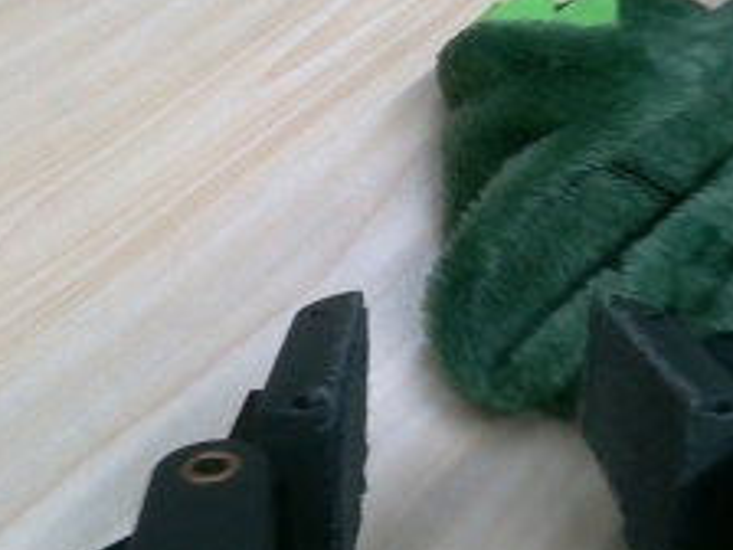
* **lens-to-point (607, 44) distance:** 0.150 m
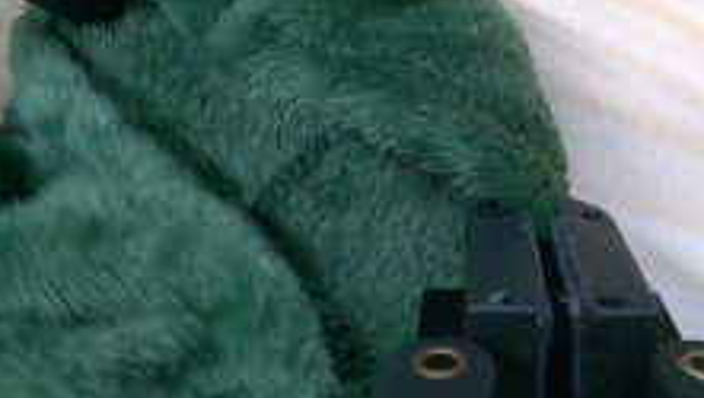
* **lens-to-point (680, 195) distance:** 0.138 m
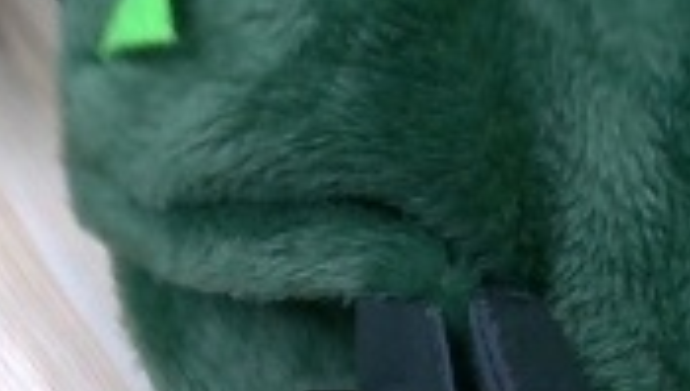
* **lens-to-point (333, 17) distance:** 0.109 m
